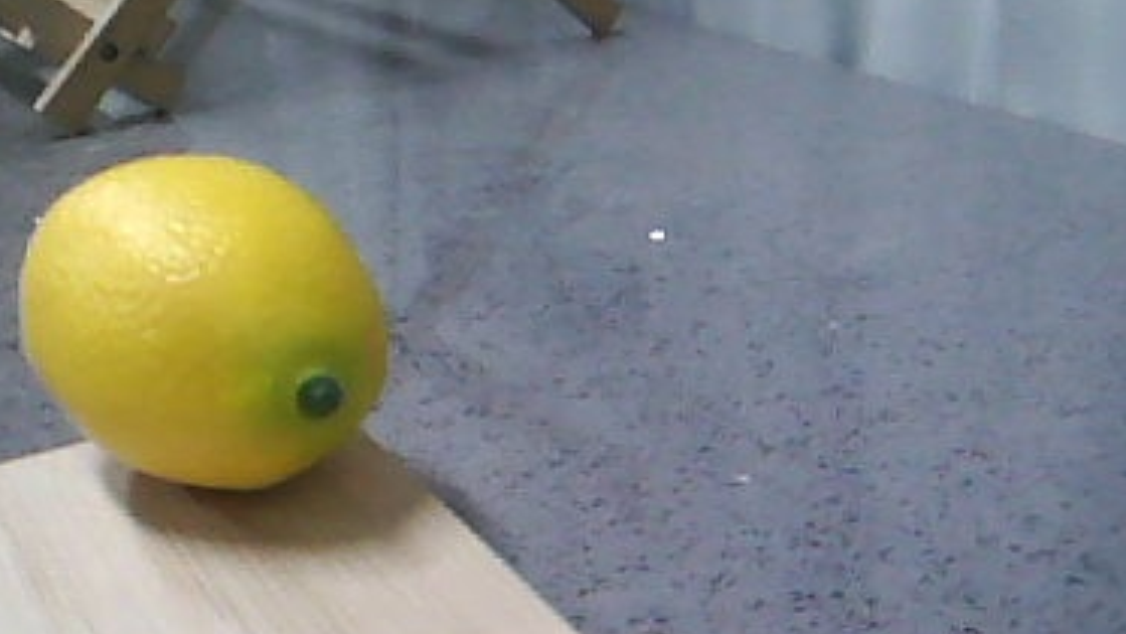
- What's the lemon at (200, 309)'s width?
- 6.4 centimeters
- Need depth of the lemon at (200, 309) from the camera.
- 26.7 centimeters
